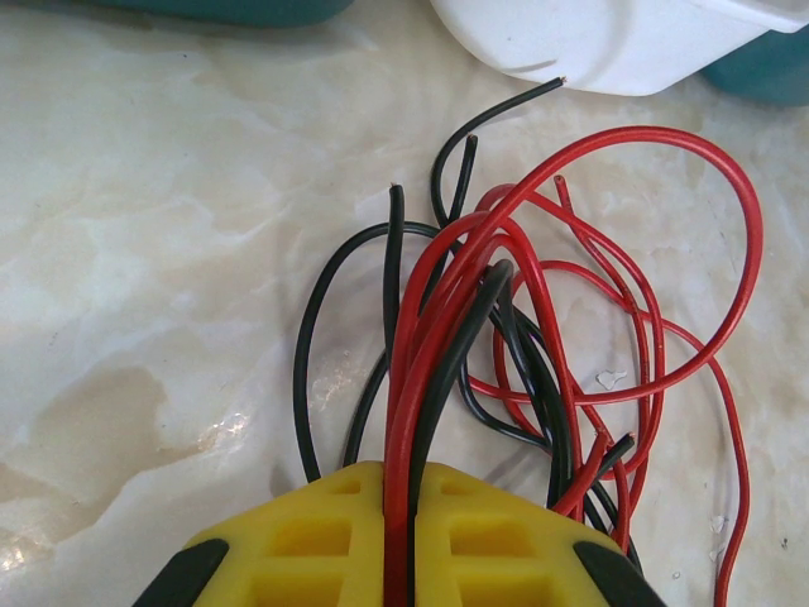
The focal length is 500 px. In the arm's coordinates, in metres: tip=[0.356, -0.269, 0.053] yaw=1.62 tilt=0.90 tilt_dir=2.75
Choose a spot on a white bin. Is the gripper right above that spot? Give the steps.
White bin: pixel (620, 47)
Where the gripper would land: (330, 486)
Error right in the picture ≈ 0.081 m
Error up in the picture ≈ 0.144 m
Picture right, in the arm's axes = (cos(yaw), sin(yaw)) = (cos(1.62), sin(1.62)) = (-0.049, 0.999)
Picture up, in the arm's axes = (-sin(yaw), cos(yaw)) = (-0.999, -0.049)
Move = error right × picture right + error up × picture up = 0.081 × (-0.049, 0.999) + 0.144 × (-0.999, -0.049) = (-0.148, 0.074) m
New position = tip + move = (0.356, -0.269) + (-0.148, 0.074) = (0.208, -0.195) m
Length of the move = √((-0.148)² + 0.074²) = 0.165 m
Lined up (within 0.02 m)? 0.165 ≥ 0.02, so no
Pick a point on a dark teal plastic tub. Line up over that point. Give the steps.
Dark teal plastic tub: pixel (767, 70)
Where the gripper would land: (330, 486)
Error right in the picture ≈ 0.206 m
Error up in the picture ≈ 0.196 m
Picture right, in the arm's axes = (cos(yaw), sin(yaw)) = (cos(1.62), sin(1.62)) = (-0.049, 0.999)
Picture up, in the arm's axes = (-sin(yaw), cos(yaw)) = (-0.999, -0.049)
Move = error right × picture right + error up × picture up = 0.206 × (-0.049, 0.999) + 0.196 × (-0.999, -0.049) = (-0.206, 0.196) m
New position = tip + move = (0.356, -0.269) + (-0.206, 0.196) = (0.150, -0.073) m
Length of the move = √((-0.206)² + 0.196²) = 0.284 m
Lined up to begin with (within 0.02 m)? 0.284 ≥ 0.02, so no
